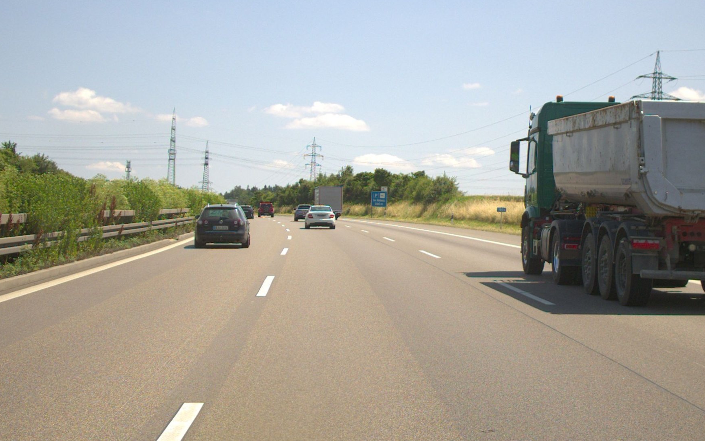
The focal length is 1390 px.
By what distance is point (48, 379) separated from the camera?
462 inches

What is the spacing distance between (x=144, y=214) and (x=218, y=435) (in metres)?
37.9

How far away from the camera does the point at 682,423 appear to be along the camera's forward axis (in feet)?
31.5

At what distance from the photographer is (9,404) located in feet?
33.6

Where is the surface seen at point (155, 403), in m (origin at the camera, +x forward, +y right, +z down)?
(10.37, -1.47, 1.36)

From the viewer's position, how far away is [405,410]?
10.0 meters

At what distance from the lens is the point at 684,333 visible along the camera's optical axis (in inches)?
637

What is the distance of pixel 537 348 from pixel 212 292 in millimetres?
8964

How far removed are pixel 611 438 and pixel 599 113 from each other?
1492 centimetres

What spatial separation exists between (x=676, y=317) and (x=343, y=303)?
479 cm

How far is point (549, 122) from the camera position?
2970 cm

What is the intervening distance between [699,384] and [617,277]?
10.6m

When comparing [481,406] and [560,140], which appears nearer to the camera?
[481,406]

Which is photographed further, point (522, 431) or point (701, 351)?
point (701, 351)

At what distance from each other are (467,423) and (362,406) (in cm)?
100

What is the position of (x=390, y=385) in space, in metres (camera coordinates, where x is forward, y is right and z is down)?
(11.47, 0.31, 1.35)

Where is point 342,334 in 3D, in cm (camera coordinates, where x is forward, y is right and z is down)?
(1578, -12, 129)

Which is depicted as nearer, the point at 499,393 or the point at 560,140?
the point at 499,393

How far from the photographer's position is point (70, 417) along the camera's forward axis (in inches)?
379

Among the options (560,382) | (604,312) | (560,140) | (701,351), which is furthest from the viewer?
(560,140)

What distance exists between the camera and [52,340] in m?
14.7

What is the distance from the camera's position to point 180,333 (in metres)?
15.6

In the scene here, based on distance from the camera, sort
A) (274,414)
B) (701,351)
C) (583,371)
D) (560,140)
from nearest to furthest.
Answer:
(274,414), (583,371), (701,351), (560,140)
